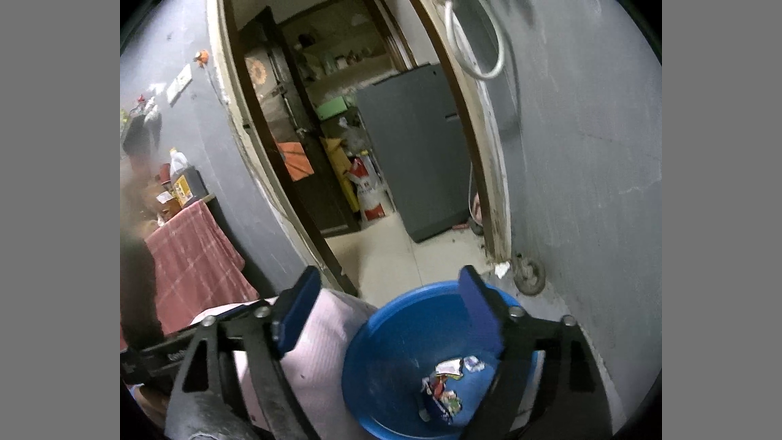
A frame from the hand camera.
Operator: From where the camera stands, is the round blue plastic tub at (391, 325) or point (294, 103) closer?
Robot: the round blue plastic tub at (391, 325)
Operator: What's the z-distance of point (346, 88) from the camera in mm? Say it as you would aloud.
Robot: one thousand five hundred fifty-eight millimetres
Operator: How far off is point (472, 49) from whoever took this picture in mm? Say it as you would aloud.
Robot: four hundred twenty-five millimetres
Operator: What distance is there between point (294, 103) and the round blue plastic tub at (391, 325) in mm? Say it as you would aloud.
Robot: one thousand four hundred seventeen millimetres
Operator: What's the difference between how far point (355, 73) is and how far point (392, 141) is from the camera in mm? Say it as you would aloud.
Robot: six hundred six millimetres
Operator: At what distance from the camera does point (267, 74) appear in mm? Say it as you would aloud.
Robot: one thousand forty-two millimetres
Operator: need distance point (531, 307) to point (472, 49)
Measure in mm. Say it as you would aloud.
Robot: eight hundred seventy-one millimetres
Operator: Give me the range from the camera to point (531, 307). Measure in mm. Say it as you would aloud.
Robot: five hundred sixty-three millimetres
